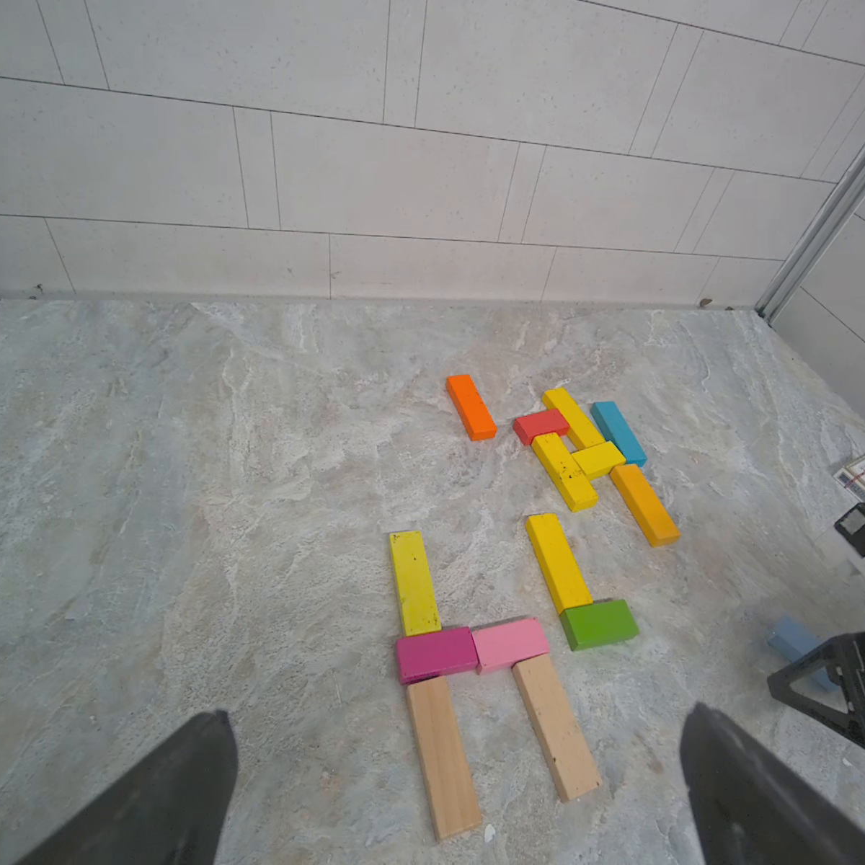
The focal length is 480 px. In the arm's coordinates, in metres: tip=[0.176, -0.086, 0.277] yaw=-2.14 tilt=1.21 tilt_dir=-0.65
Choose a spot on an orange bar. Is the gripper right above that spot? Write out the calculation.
Orange bar: pixel (478, 422)
Going straight down, the gripper lands at: (378, 858)
Offset right in the image ~ 0.067 m
Offset up in the image ~ 0.341 m
Image right, in the arm's axes = (cos(yaw), sin(yaw)) = (cos(-2.14), sin(-2.14)) = (-0.539, -0.842)
Image up, in the arm's axes = (-sin(yaw), cos(yaw)) = (0.842, -0.539)
Move = offset right * image right + offset up * image up = 0.067 * (-0.539, -0.842) + 0.341 * (0.842, -0.539) = (0.251, -0.240) m
New position = tip + move = (0.176, -0.086) + (0.251, -0.240) = (0.427, -0.326) m
Distance to move = sqrt(0.251**2 + (-0.240)**2) = 0.347 m
Lined up (within 0.02 m)? 0.347 >= 0.02, so no
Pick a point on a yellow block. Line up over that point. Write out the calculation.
Yellow block: pixel (564, 581)
Going straight down, the gripper lands at: (378, 858)
Offset right in the image ~ 0.140 m
Offset up in the image ~ 0.176 m
Image right, in the arm's axes = (cos(yaw), sin(yaw)) = (cos(-2.14), sin(-2.14)) = (-0.539, -0.842)
Image up, in the arm's axes = (-sin(yaw), cos(yaw)) = (0.842, -0.539)
Move = offset right * image right + offset up * image up = 0.140 * (-0.539, -0.842) + 0.176 * (0.842, -0.539) = (0.073, -0.213) m
New position = tip + move = (0.176, -0.086) + (0.073, -0.213) = (0.249, -0.299) m
Distance to move = sqrt(0.073**2 + (-0.213)**2) = 0.225 m
Lined up before the move (within 0.02 m)? 0.225 >= 0.02, so no
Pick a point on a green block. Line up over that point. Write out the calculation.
Green block: pixel (598, 623)
Going straight down, the gripper lands at: (378, 858)
Offset right in the image ~ 0.164 m
Offset up in the image ~ 0.143 m
Image right, in the arm's axes = (cos(yaw), sin(yaw)) = (cos(-2.14), sin(-2.14)) = (-0.539, -0.842)
Image up, in the arm's axes = (-sin(yaw), cos(yaw)) = (0.842, -0.539)
Move = offset right * image right + offset up * image up = 0.164 * (-0.539, -0.842) + 0.143 * (0.842, -0.539) = (0.032, -0.215) m
New position = tip + move = (0.176, -0.086) + (0.032, -0.215) = (0.208, -0.301) m
Distance to move = sqrt(0.032**2 + (-0.215)**2) = 0.217 m
Lined up before the move (within 0.02 m)? 0.217 >= 0.02, so no
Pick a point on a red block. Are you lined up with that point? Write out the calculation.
Red block: pixel (535, 424)
Going straight down, the gripper lands at: (378, 858)
Offset right in the image ~ 0.131 m
Offset up in the image ~ 0.348 m
Image right, in the arm's axes = (cos(yaw), sin(yaw)) = (cos(-2.14), sin(-2.14)) = (-0.539, -0.842)
Image up, in the arm's axes = (-sin(yaw), cos(yaw)) = (0.842, -0.539)
Move = offset right * image right + offset up * image up = 0.131 * (-0.539, -0.842) + 0.348 * (0.842, -0.539) = (0.222, -0.298) m
New position = tip + move = (0.176, -0.086) + (0.222, -0.298) = (0.398, -0.384) m
Distance to move = sqrt(0.222**2 + (-0.298)**2) = 0.372 m
Lined up (within 0.02 m)? 0.372 >= 0.02, so no
